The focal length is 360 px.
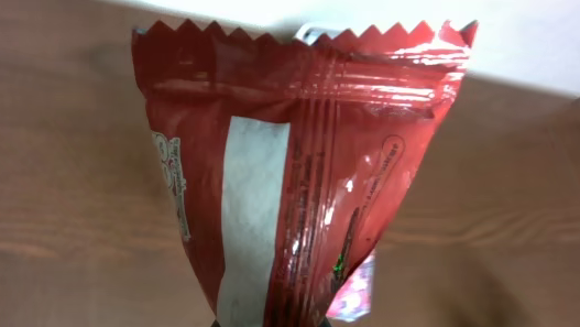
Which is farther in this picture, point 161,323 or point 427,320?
point 427,320

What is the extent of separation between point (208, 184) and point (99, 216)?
381 millimetres

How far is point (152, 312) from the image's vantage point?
0.378 meters

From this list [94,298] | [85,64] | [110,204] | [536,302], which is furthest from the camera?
[536,302]

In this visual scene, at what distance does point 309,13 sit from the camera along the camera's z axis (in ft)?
1.810

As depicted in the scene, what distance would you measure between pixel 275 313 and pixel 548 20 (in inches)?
30.15

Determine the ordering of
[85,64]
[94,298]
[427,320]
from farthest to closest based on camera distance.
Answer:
1. [427,320]
2. [85,64]
3. [94,298]

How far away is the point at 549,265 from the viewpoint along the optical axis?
67.1cm

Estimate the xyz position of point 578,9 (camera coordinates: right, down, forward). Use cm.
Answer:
(46.6, -25.0, 61.3)

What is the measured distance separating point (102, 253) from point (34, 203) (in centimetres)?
9.1

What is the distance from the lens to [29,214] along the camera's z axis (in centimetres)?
36.0

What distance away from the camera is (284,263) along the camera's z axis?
6.4 centimetres

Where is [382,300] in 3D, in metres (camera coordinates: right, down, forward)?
(0.128, 0.191, 0.502)

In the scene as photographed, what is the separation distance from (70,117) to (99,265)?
7.12 inches

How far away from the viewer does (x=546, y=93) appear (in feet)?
2.896

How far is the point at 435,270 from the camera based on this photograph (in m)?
0.559

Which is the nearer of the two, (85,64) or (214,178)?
(214,178)

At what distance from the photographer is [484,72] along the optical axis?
0.769 metres

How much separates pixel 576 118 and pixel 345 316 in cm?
83.6

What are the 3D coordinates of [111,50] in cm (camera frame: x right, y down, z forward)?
(-23.7, -15.1, 46.3)

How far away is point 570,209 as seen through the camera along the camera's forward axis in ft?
2.488

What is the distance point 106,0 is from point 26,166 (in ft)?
0.838

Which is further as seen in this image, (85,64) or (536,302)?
(536,302)
